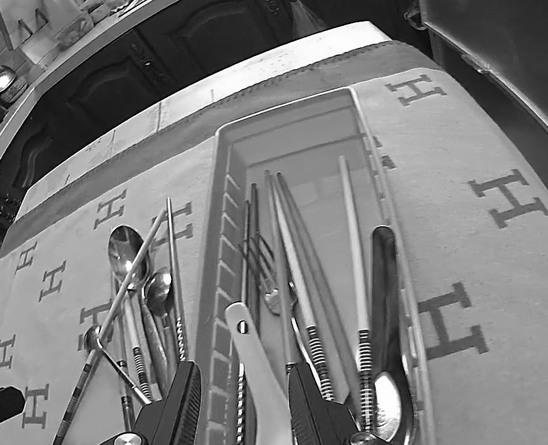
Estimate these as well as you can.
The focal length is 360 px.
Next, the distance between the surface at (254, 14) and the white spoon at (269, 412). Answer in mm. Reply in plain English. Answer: They're about 943 mm apart.
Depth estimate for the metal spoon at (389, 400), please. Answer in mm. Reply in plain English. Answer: Maybe 159 mm.
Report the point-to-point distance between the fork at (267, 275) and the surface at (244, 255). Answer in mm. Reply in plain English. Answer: Somewhere around 24 mm.
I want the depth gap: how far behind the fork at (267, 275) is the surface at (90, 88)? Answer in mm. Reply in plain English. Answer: By about 660 mm.
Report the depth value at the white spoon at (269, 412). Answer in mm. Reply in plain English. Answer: 166 mm from the camera.
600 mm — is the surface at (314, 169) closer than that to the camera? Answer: Yep.
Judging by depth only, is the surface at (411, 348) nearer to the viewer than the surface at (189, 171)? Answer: Yep.
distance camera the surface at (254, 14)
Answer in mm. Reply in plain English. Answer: 843 mm.
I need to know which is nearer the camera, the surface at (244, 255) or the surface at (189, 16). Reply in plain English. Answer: Looks like the surface at (244, 255).
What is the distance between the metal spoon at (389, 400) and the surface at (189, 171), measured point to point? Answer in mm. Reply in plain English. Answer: I'd say 288 mm.
